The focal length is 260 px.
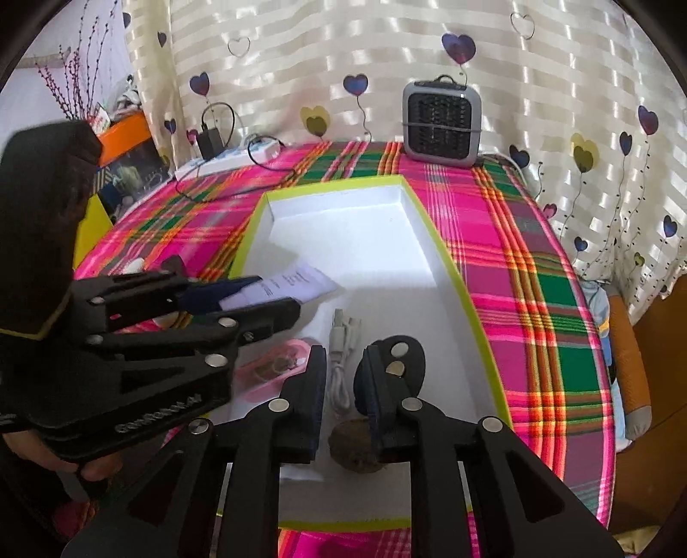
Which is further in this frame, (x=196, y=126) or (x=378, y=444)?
(x=196, y=126)

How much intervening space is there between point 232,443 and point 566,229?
0.650 m

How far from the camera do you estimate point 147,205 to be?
438 mm

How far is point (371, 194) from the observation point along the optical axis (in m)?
0.270

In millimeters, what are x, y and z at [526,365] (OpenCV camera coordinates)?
(119, 50, 135)

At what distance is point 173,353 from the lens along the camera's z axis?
8.7cm

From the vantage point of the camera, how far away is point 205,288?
0.138m

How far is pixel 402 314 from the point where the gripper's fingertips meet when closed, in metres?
0.066

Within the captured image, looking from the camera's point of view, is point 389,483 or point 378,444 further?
point 389,483

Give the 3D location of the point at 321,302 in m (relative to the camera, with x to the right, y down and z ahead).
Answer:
(-0.015, 0.011, 0.193)

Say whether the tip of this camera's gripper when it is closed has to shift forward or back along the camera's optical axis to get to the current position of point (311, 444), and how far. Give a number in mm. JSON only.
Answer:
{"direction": "back", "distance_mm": 62}

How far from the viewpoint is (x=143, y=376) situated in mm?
67

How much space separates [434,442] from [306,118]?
1.845 ft

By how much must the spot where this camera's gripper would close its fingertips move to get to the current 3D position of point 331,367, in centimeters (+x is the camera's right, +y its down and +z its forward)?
(-0.7, 0.9, 1.8)

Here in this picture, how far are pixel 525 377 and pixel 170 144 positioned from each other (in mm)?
782

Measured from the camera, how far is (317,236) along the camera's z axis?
0.251m

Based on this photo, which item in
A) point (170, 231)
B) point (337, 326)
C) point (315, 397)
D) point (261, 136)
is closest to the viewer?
point (315, 397)

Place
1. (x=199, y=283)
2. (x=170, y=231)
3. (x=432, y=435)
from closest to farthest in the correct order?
(x=432, y=435)
(x=199, y=283)
(x=170, y=231)

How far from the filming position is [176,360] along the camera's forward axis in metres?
0.078

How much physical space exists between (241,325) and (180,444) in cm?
6.9

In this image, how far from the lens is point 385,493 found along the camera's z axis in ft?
0.332

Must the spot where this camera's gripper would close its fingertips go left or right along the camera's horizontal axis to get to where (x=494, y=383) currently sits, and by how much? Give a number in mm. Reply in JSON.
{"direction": "right", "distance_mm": 72}

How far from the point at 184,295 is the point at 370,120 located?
46.8 centimetres

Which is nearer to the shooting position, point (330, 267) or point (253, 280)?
point (253, 280)

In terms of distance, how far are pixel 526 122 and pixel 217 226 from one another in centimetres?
52.7

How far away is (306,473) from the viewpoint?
0.371 feet

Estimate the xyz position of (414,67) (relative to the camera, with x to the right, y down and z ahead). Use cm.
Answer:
(12.7, -38.3, 32.7)
